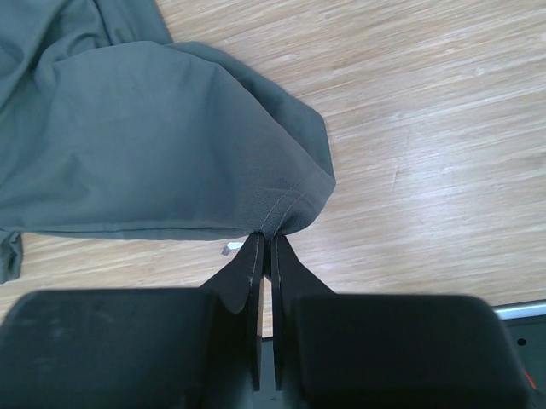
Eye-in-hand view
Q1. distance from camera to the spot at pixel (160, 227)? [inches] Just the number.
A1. 12.3

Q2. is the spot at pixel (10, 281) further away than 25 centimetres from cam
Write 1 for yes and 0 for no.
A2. 1

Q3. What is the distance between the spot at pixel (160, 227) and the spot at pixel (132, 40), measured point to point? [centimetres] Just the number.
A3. 16.8

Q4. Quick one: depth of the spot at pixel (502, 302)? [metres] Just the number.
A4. 0.274

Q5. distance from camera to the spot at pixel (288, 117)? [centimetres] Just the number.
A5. 26.9

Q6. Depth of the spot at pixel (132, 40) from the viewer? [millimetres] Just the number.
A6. 289

